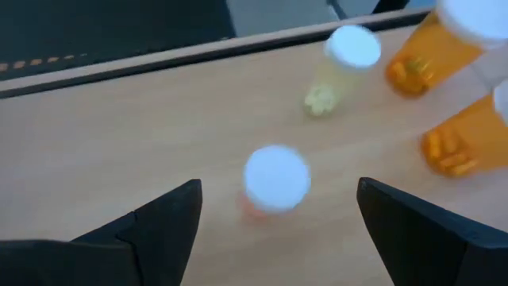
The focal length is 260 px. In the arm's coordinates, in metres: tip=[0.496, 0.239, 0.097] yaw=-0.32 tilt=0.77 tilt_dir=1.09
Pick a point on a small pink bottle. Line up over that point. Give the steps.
Small pink bottle: at (273, 182)
Going straight down, the gripper lands at: (280, 190)
Gap right in the picture ≈ -0.006 m
Gap up in the picture ≈ -0.001 m
Picture right, in the arm's axes = (cos(yaw), sin(yaw)) = (cos(-0.32), sin(-0.32)) = (0.949, -0.315)
Picture up, in the arm's axes = (-sin(yaw), cos(yaw)) = (0.315, 0.949)
Move = gap right × picture right + gap up × picture up = -0.006 × (0.949, -0.315) + (-0.001) × (0.315, 0.949) = (-0.006, 0.001) m
Goal = tip + move = (0.496, 0.239) + (-0.006, 0.001) = (0.490, 0.240) m
Distance to move = √((-0.006)² + 0.001²) = 0.006 m
Lined up already (within 0.02 m)? 0.006 < 0.02, so yes
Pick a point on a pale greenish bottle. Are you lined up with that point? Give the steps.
Pale greenish bottle: at (340, 67)
Going straight down, the gripper lands at: (280, 190)
Gap right in the picture ≈ 0.031 m
Gap up in the picture ≈ 0.062 m
Picture right, in the arm's axes = (cos(yaw), sin(yaw)) = (cos(-0.32), sin(-0.32)) = (0.949, -0.315)
Picture up, in the arm's axes = (-sin(yaw), cos(yaw)) = (0.315, 0.949)
Move = gap right × picture right + gap up × picture up = 0.031 × (0.949, -0.315) + 0.062 × (0.315, 0.949) = (0.049, 0.049) m
Goal = tip + move = (0.496, 0.239) + (0.049, 0.049) = (0.545, 0.288) m
Distance to move = √(0.049² + 0.049²) = 0.069 m
Lined up (within 0.02 m)? 0.069 ≥ 0.02, so no
